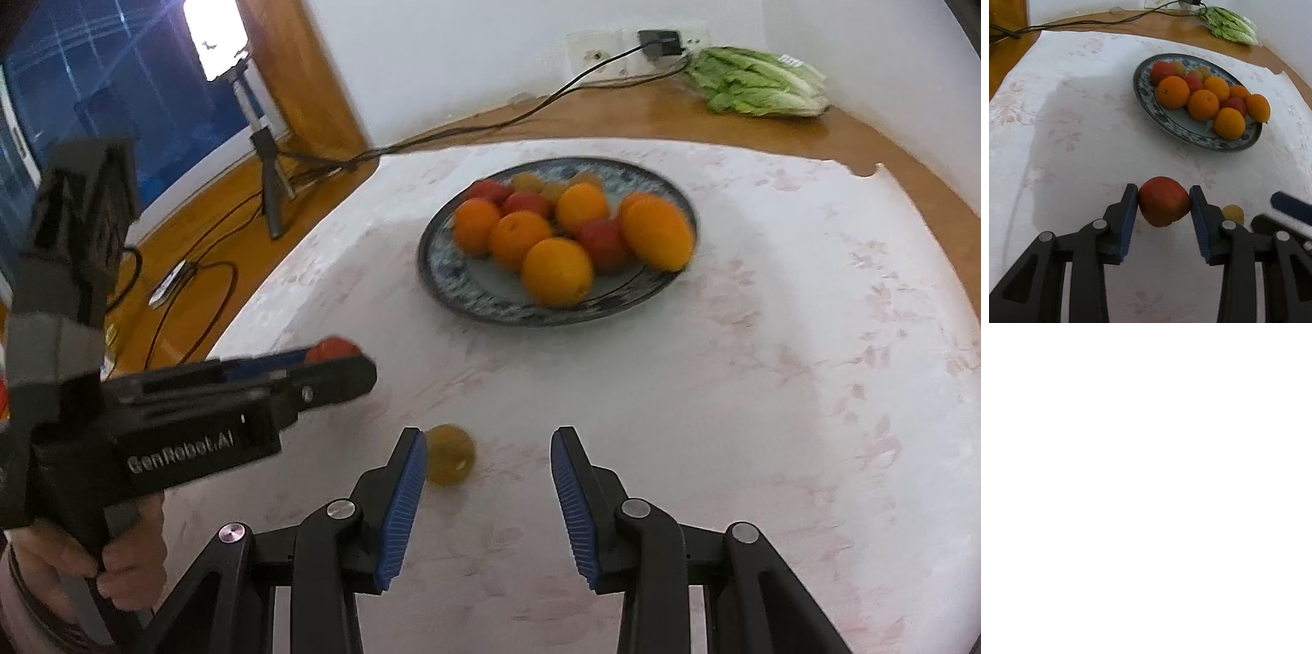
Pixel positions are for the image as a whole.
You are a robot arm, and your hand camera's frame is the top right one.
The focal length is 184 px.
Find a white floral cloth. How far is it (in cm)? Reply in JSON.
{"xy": [1065, 147], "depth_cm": 15.1}
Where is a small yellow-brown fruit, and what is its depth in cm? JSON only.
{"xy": [1233, 213], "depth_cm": 13.6}
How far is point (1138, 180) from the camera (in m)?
0.153
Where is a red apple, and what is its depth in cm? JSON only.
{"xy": [1164, 201], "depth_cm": 10.3}
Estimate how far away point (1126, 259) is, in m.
0.114
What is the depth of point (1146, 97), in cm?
19.8
